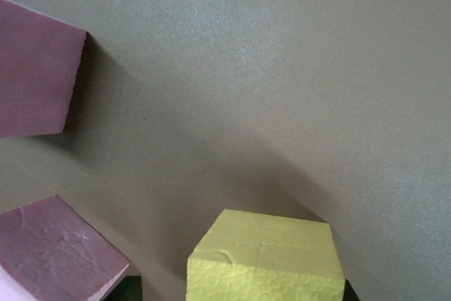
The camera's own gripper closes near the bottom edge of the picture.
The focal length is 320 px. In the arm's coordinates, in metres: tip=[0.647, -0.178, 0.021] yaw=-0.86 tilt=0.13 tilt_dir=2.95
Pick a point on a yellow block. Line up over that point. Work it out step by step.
Yellow block: pixel (263, 300)
Where the gripper would land: (237, 295)
Offset right in the picture ≈ 0.018 m
Offset up in the picture ≈ 0.022 m
Picture right, in the arm's axes = (cos(yaw), sin(yaw)) = (cos(-0.86), sin(-0.86)) = (0.652, -0.758)
Picture up, in the arm's axes = (-sin(yaw), cos(yaw)) = (0.758, 0.652)
Move = offset right × picture right + offset up × picture up = 0.018 × (0.652, -0.758) + 0.022 × (0.758, 0.652) = (0.028, 0.001) m
Target = tip + move = (0.647, -0.178) + (0.028, 0.001) = (0.675, -0.177) m
Distance to move = √(0.028² + 0.001²) = 0.028 m
Lined up already (within 0.02 m)? 0.028 ≥ 0.02, so no
